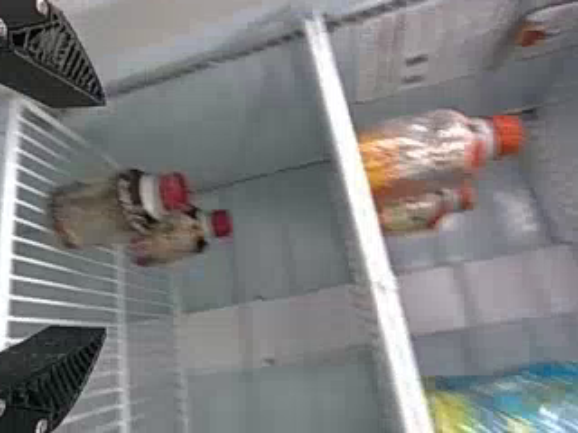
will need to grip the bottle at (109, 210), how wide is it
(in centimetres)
Roughly 6.2 cm.
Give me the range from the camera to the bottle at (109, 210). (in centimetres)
Roughly 35.2 cm.
